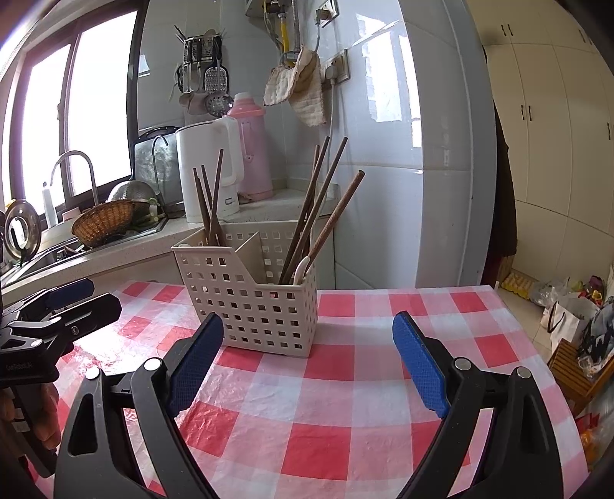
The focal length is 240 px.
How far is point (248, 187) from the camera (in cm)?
70.1
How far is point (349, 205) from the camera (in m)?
0.602
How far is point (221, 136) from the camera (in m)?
0.495
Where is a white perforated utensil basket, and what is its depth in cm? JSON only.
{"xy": [269, 318], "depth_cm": 24.5}
